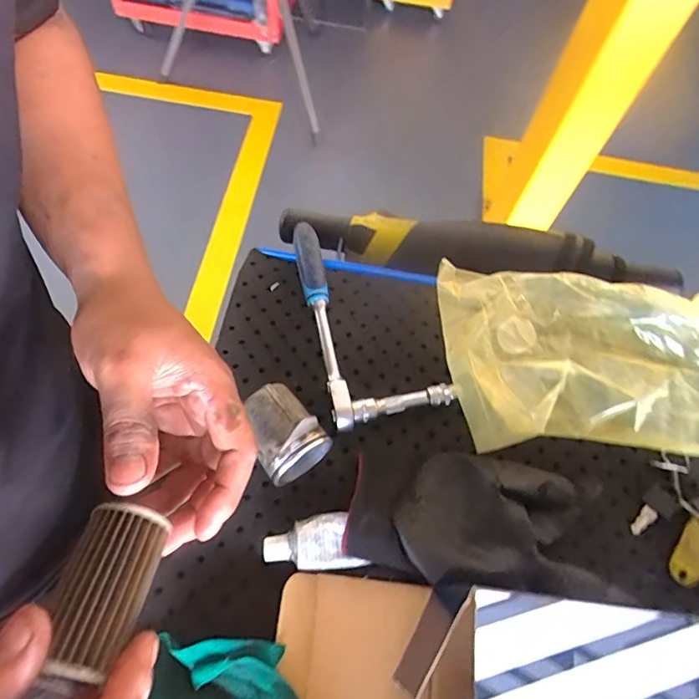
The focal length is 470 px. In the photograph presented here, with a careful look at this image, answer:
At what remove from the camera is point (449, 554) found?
308 millimetres

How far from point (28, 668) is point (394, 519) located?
0.670 ft

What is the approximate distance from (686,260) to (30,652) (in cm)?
35.2

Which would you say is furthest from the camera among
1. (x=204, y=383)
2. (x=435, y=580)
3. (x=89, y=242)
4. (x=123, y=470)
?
(x=435, y=580)

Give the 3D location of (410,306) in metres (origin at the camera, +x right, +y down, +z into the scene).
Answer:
(0.054, -0.038, 0.422)

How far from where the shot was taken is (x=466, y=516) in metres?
0.33

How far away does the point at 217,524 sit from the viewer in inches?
9.26

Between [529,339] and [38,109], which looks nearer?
[38,109]

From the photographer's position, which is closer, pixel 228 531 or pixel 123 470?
pixel 123 470

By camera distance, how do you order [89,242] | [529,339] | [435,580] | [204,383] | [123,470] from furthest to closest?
[529,339] > [435,580] > [89,242] > [204,383] > [123,470]

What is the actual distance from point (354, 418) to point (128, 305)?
0.18 meters

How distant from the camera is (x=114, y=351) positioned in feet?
0.77

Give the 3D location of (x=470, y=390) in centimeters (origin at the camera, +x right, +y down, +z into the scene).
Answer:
(9.0, 3.1, 35.4)

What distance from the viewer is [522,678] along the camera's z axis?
0.23 meters

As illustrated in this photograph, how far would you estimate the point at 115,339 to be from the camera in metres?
0.24

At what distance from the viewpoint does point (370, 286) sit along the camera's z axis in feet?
1.43

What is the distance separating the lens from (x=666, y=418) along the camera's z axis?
1.231 feet

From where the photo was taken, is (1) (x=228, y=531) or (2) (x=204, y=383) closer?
(2) (x=204, y=383)

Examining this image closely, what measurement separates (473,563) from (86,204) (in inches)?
12.93

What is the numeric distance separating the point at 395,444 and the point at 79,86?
1.090ft

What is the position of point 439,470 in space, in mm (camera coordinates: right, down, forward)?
(67, 90, 351)

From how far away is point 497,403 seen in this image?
1.148 ft

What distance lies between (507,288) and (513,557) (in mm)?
221
